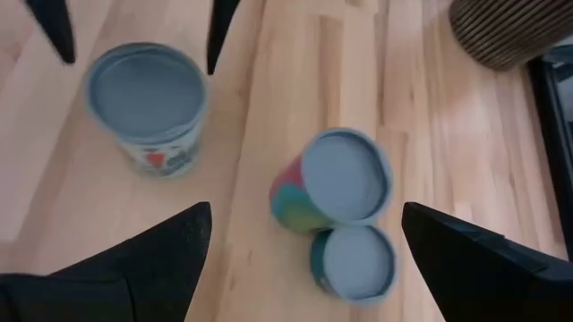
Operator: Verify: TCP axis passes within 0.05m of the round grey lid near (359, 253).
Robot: No
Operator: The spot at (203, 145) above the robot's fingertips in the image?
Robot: Yes
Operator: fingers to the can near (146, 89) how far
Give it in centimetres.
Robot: 13
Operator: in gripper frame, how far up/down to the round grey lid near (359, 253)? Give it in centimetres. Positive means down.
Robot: 9
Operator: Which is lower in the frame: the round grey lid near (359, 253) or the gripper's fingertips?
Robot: The round grey lid near (359, 253)
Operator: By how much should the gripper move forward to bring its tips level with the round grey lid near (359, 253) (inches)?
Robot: 4
